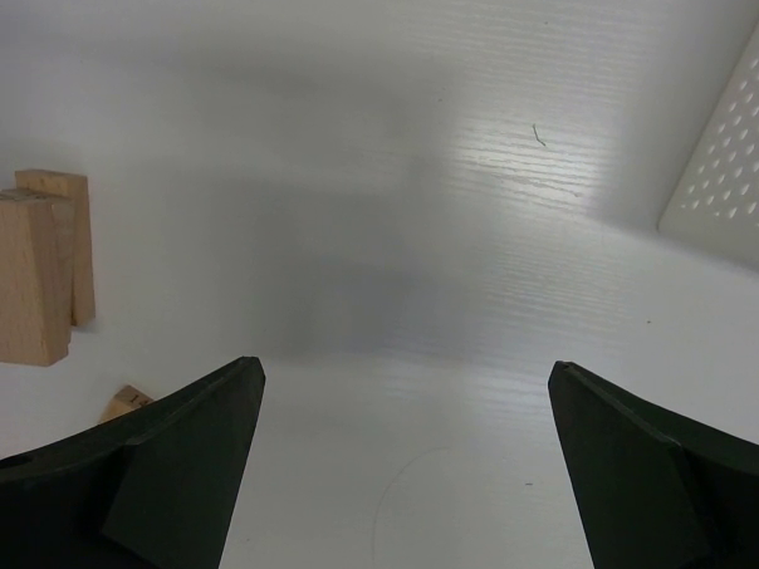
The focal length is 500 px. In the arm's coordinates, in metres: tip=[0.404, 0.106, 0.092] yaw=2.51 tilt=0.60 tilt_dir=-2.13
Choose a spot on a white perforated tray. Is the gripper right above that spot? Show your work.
White perforated tray: at (754, 145)
Where the gripper would land: (413, 289)
Error right in the image ≈ 0.131 m
Error up in the image ≈ 0.068 m
Image right, in the arm's axes = (cos(yaw), sin(yaw)) = (cos(2.51), sin(2.51)) = (-0.807, 0.590)
Image up, in the arm's axes = (-sin(yaw), cos(yaw)) = (-0.590, -0.807)
Move = error right · image right + error up · image up = 0.131 · (-0.807, 0.590) + 0.068 · (-0.590, -0.807) = (-0.146, 0.022) m
New position = tip + move = (0.404, 0.106) + (-0.146, 0.022) = (0.258, 0.128) m
Distance to move = √((-0.146)² + 0.022²) = 0.148 m
Lined up (within 0.02 m)? 0.148 ≥ 0.02, so no
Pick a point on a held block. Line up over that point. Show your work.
Held block: at (32, 289)
Where the gripper would land: (413, 289)
Error right in the image ≈ -0.166 m
Error up in the image ≈ 0.010 m
Image right, in the arm's axes = (cos(yaw), sin(yaw)) = (cos(2.51), sin(2.51)) = (-0.807, 0.590)
Image up, in the arm's axes = (-sin(yaw), cos(yaw)) = (-0.590, -0.807)
Move = error right · image right + error up · image up = -0.166 · (-0.807, 0.590) + 0.010 · (-0.590, -0.807) = (0.128, -0.106) m
New position = tip + move = (0.404, 0.106) + (0.128, -0.106) = (0.532, 0.000) m
Distance to move = √(0.128² + (-0.106)²) = 0.166 m
Lined up already (within 0.02 m)? 0.166 ≥ 0.02, so no
